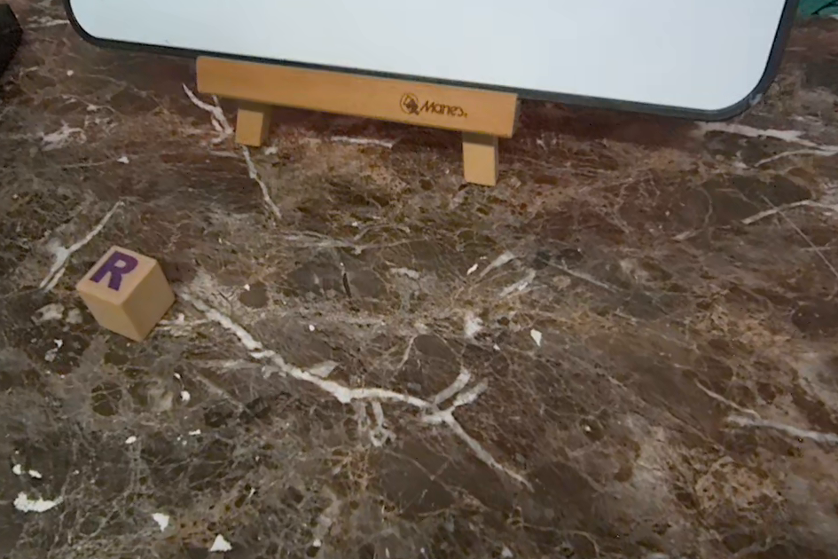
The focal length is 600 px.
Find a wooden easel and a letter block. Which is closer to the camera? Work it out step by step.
Wooden easel: at (464, 110), depth: about 32.6 cm
Letter block: at (127, 291), depth: about 29.1 cm
Comparison: 29.1 < 32.6
Closer to the camera: letter block
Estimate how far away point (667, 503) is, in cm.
23.4
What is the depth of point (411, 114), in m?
0.337
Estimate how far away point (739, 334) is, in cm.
28.0
